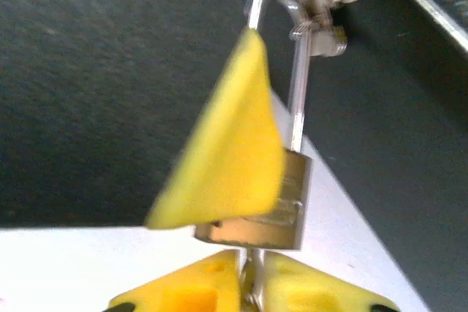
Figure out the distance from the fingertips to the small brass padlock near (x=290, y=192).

3 centimeters.

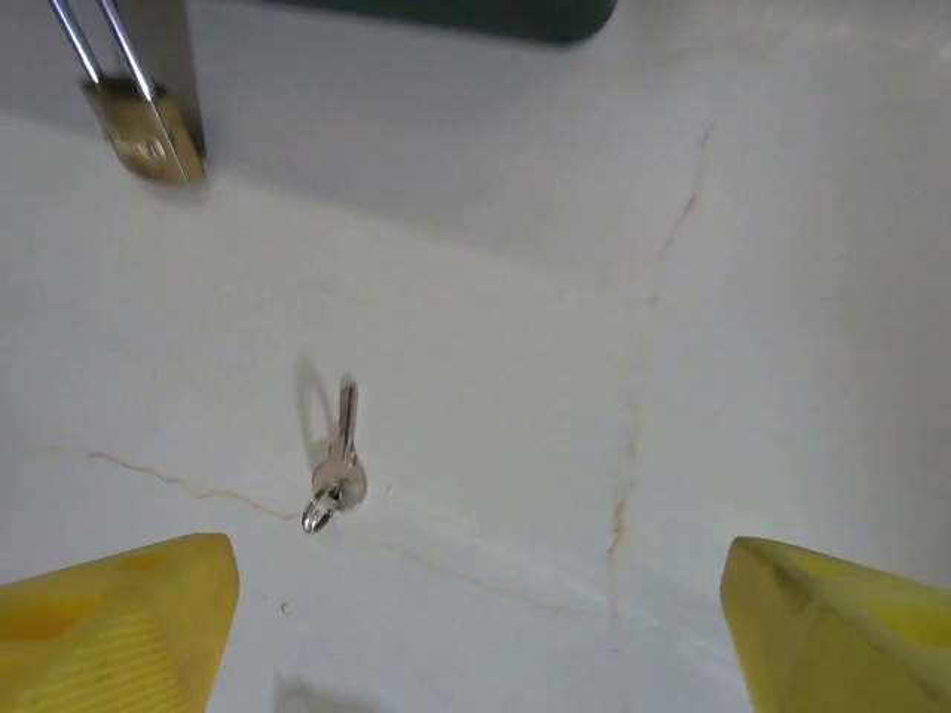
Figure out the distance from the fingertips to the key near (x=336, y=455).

8 centimeters.

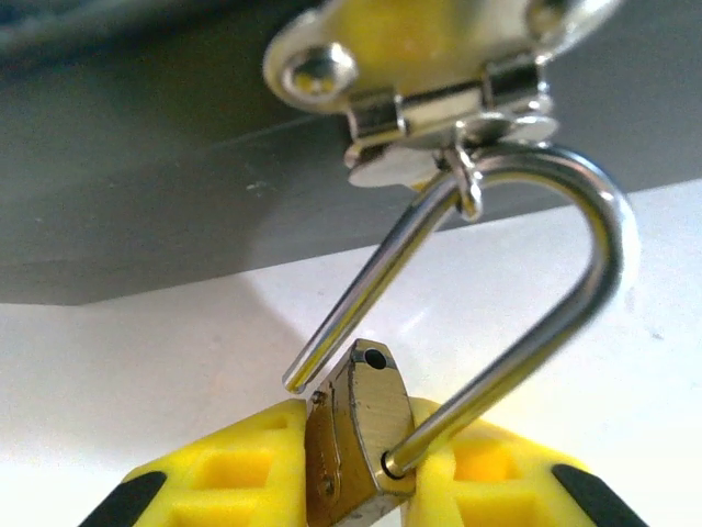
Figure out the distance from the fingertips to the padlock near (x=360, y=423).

2 centimeters.

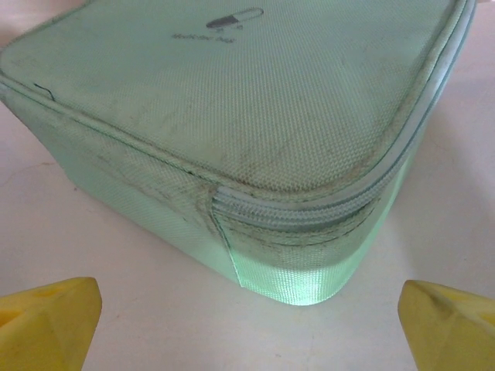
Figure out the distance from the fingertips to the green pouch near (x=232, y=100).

8 centimeters.

